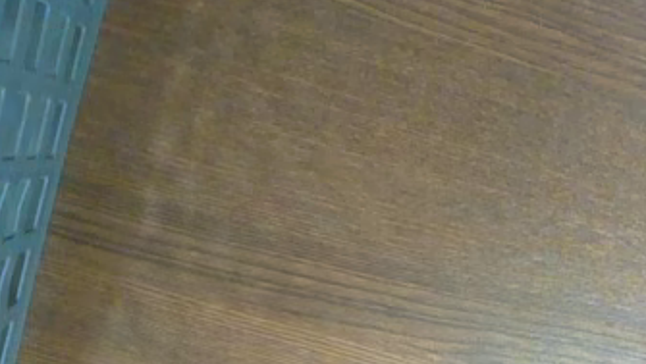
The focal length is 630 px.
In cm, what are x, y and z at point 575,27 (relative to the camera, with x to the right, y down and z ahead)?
(14.0, -8.6, 34.2)

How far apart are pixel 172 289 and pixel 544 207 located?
0.214 metres

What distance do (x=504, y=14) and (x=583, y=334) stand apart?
0.186 m

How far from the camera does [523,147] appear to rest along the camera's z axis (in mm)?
344

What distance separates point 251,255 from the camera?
0.352 m

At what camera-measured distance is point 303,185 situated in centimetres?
35.0

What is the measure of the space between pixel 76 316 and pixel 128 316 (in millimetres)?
29

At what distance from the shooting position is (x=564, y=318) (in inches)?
13.53

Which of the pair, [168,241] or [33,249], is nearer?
[33,249]

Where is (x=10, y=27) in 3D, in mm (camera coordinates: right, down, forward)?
(-112, -55, 239)

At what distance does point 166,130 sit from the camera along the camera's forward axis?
353 millimetres

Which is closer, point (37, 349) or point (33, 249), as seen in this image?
point (33, 249)

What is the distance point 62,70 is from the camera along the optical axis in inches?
11.85

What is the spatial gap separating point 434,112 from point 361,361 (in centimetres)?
14.6

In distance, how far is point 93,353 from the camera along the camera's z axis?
1.171ft

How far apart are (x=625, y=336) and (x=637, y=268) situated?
4.0 centimetres

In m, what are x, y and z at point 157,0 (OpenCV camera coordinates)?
(-0.088, -0.097, 0.353)

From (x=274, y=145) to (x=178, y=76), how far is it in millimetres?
64

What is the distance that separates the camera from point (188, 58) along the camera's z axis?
353 millimetres

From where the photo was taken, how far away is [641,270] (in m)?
0.341
